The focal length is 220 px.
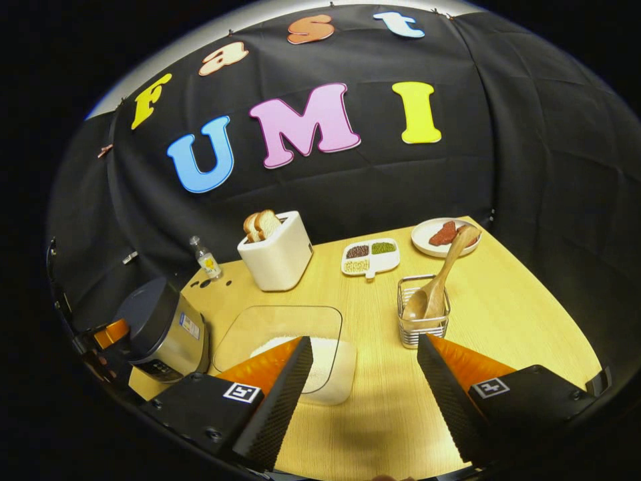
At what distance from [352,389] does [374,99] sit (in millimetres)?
939

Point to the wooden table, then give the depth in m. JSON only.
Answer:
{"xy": [520, 313], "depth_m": 0.238}

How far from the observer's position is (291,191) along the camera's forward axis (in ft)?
2.525

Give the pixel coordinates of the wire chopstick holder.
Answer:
(424, 313)

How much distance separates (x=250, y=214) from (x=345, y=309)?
1.879 ft

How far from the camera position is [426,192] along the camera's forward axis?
0.761 metres

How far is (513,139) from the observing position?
0.514 m

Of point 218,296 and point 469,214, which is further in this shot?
point 469,214

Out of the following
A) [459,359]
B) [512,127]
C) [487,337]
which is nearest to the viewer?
[459,359]

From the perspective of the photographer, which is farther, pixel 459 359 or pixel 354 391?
pixel 354 391

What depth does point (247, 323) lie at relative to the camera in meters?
0.480

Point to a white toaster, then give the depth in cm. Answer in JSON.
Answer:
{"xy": [276, 254], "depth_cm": 51.9}

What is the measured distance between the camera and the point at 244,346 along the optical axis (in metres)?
0.405

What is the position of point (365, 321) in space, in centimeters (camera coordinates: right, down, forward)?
(8.4, 18.2, 39.0)

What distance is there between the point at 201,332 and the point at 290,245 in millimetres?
347

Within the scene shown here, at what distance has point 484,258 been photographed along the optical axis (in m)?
0.411

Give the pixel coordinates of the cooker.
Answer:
(159, 329)

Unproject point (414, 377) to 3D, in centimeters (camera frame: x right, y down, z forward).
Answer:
(13.2, 24.0, 24.0)

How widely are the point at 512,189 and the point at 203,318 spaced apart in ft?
4.041

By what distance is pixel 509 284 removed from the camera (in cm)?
30.6

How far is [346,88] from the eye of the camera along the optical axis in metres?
0.590

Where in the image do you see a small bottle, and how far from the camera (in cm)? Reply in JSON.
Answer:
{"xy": [206, 260], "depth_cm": 69.4}

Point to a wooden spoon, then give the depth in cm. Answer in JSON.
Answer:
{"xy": [435, 284], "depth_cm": 27.6}
